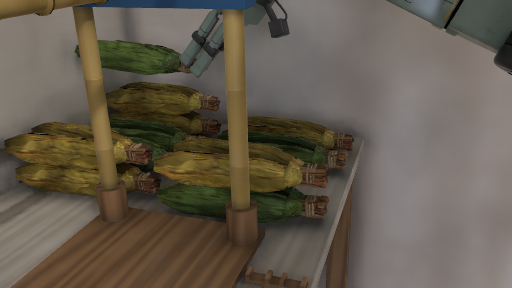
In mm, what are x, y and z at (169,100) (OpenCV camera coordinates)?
(-163, -82, 906)

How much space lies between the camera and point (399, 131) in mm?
906

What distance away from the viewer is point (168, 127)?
0.872 m

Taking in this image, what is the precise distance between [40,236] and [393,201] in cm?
64.8

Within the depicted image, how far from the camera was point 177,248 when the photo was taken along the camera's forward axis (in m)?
0.577

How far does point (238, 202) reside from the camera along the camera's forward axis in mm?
567

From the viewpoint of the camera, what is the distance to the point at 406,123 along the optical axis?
2.940 feet

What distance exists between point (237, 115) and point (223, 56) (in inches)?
18.31

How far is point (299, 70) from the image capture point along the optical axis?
36.42 inches

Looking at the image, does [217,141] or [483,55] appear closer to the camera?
[217,141]

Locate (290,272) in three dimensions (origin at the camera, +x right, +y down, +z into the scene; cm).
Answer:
(3.9, 14.5, 54.5)

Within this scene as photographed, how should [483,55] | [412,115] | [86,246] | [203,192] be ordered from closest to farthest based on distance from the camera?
1. [86,246]
2. [203,192]
3. [483,55]
4. [412,115]

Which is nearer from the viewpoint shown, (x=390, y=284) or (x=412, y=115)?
(x=412, y=115)

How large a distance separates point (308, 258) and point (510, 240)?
1.795 ft

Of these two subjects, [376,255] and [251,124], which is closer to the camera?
[251,124]

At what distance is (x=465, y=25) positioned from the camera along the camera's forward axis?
589 mm

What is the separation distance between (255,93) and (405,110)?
0.292m

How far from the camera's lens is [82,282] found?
52.2 centimetres

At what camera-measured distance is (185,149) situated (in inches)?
27.32

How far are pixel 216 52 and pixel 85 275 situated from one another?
0.375m

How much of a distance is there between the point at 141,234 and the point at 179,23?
508 mm

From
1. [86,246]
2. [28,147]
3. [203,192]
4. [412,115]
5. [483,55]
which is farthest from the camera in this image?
[412,115]

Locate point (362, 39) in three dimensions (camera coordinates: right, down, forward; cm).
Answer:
(19.1, -18.8, 86.6)
